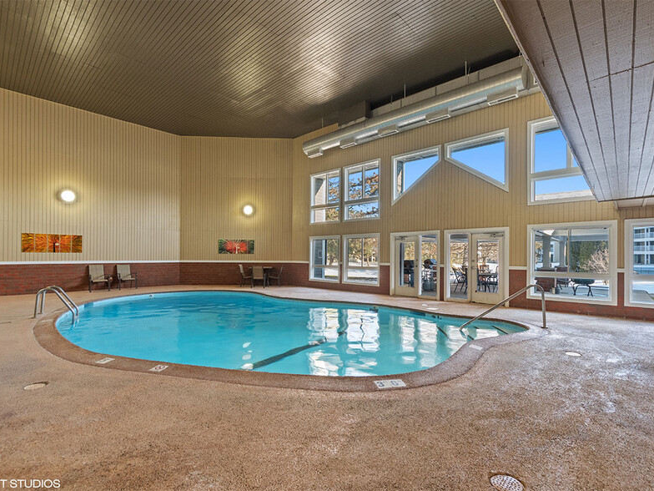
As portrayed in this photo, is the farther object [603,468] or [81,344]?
[81,344]

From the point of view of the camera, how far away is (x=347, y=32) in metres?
6.24

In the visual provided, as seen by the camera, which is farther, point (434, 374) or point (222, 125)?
point (222, 125)

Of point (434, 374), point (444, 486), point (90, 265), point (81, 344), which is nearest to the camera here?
point (444, 486)

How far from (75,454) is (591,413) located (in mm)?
3105

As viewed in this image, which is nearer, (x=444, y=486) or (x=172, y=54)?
(x=444, y=486)

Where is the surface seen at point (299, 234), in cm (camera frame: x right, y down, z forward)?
(-94, -39, 1190)

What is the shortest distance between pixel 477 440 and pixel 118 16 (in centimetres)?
773

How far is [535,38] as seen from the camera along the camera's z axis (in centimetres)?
144

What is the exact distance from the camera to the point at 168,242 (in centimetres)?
1166

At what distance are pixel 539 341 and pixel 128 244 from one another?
11.0 m

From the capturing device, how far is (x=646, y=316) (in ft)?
18.9

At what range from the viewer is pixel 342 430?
204 centimetres

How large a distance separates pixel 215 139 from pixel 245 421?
11.5 meters

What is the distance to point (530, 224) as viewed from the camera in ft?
22.6

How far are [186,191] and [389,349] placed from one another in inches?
381

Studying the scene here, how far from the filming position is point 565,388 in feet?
8.96

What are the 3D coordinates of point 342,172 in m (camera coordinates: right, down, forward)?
(0.49, -2.26, 10.70)

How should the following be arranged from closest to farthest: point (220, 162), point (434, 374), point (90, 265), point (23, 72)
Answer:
point (434, 374) < point (23, 72) < point (90, 265) < point (220, 162)

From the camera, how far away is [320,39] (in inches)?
254

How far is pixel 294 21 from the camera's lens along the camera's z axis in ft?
19.5

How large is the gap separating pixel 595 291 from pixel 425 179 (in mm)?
4256

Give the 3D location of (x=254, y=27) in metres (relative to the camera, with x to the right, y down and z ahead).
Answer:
(-1.26, -3.84, 6.14)
